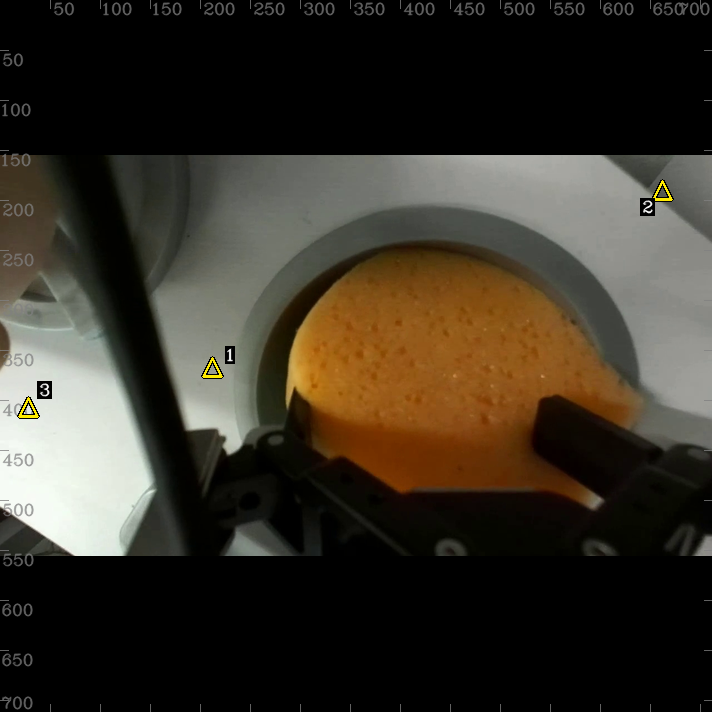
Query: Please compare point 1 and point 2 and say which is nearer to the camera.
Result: Closer: point 2
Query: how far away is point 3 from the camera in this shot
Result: Looks like 20.2 centimeters.
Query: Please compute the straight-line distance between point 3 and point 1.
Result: Around 10.2 centimeters, point to point.
